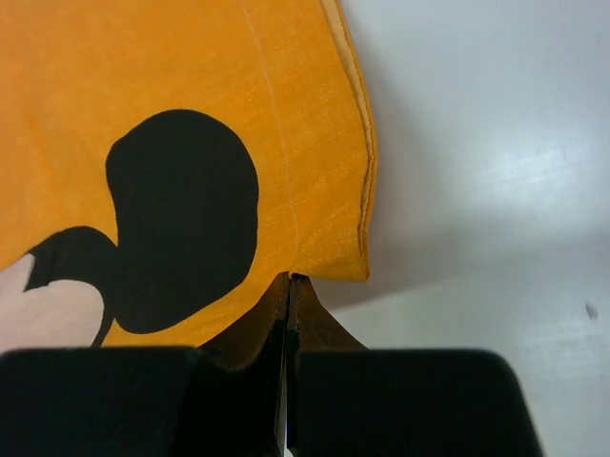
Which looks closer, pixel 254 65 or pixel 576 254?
pixel 576 254

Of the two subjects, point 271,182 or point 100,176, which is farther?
point 100,176

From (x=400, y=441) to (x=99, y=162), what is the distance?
28.8 cm

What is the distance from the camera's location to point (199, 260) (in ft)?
0.763

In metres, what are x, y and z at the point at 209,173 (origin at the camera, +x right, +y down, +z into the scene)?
(-0.059, -0.035, 0.229)

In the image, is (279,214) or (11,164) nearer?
(279,214)

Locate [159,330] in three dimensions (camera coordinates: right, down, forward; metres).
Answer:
(-0.099, 0.067, 0.251)

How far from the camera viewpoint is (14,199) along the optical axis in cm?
30.6

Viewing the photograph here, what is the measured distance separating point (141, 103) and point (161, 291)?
4.91 inches

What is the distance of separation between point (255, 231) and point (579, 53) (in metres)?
0.181

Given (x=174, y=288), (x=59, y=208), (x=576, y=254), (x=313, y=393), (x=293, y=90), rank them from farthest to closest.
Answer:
(x=59, y=208), (x=174, y=288), (x=293, y=90), (x=576, y=254), (x=313, y=393)

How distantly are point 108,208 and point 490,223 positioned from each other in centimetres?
24.4

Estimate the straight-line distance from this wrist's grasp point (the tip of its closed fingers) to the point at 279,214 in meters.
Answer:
0.069

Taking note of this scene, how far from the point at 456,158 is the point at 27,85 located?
0.318m

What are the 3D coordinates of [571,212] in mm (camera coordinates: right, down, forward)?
(123, -9, 174)

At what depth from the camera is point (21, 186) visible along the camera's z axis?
0.302m

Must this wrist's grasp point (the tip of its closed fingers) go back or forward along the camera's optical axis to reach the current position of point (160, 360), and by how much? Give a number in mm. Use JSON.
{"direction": "back", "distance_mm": 116}

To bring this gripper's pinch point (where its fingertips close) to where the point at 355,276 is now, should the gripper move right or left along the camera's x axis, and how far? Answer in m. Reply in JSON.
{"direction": "right", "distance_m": 0.032}

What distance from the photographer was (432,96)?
198 mm

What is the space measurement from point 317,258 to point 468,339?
0.288ft

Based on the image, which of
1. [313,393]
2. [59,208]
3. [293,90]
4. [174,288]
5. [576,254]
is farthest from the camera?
[59,208]

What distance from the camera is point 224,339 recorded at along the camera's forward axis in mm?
83

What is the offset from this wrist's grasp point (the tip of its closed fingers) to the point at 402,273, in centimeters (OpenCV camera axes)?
(5.7, 0.4, 5.7)

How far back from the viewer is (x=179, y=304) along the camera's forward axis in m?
0.241

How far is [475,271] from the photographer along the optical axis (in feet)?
0.627

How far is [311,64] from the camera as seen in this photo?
0.205m

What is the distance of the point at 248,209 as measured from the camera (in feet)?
0.718
